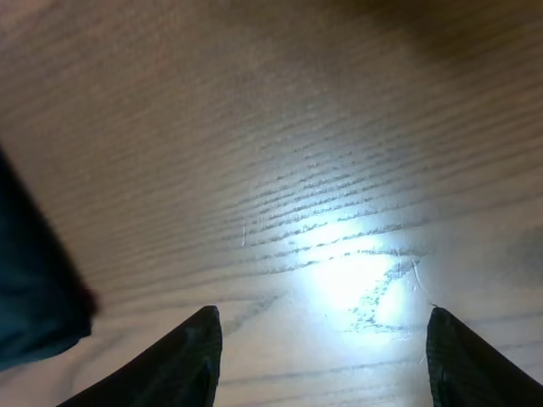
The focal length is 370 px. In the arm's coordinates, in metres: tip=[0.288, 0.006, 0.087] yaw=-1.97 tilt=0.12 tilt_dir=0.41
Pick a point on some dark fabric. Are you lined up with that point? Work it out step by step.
Dark fabric: at (29, 306)
Going straight down, the gripper lands at: (342, 204)
Gap right in the image ≈ -0.182 m
Gap up in the image ≈ -0.066 m
Image right, in the arm's axes = (cos(yaw), sin(yaw)) = (cos(-1.97), sin(-1.97)) = (-0.389, -0.921)
Image up, in the arm's axes = (-sin(yaw), cos(yaw)) = (0.921, -0.389)
Move = gap right · image right + gap up · image up = -0.182 · (-0.389, -0.921) + (-0.066) · (0.921, -0.389) = (0.010, 0.193) m
Goal = tip + move = (0.288, 0.006) + (0.010, 0.193) = (0.298, 0.199) m
Distance to move = √(0.010² + 0.193²) = 0.193 m
Lined up (within 0.02 m)? 0.193 ≥ 0.02, so no
